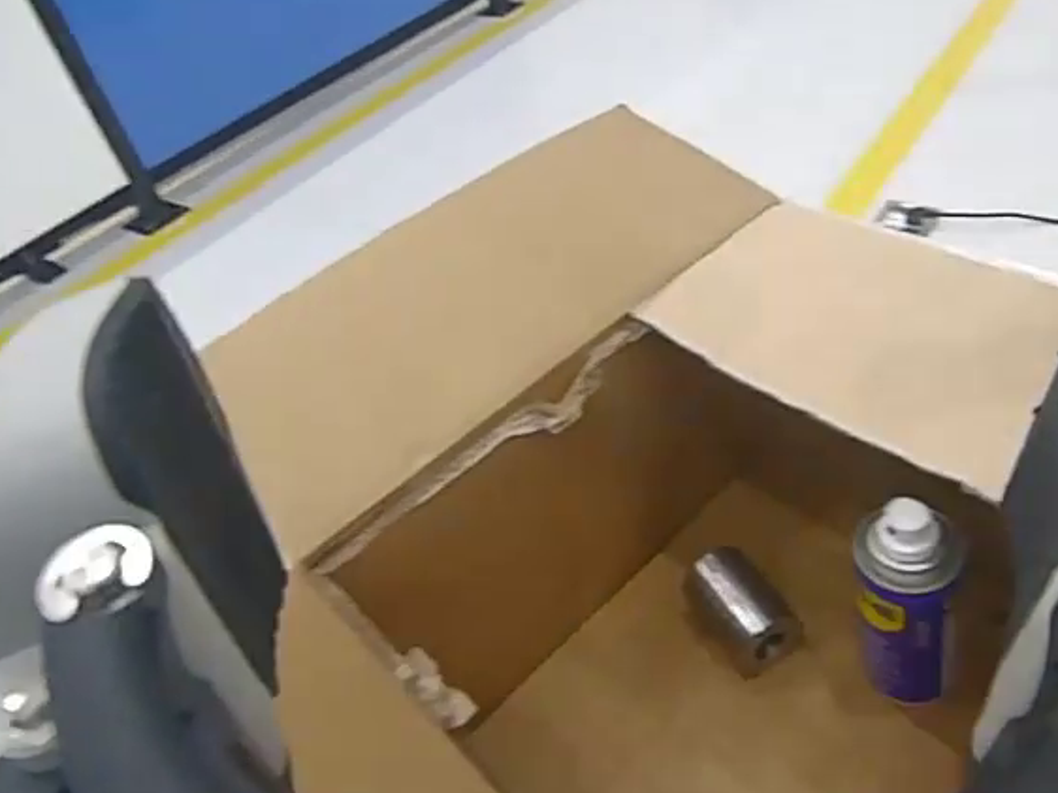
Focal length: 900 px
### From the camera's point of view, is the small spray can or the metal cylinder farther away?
The metal cylinder is further.

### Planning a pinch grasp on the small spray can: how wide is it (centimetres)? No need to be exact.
Around 4cm across.

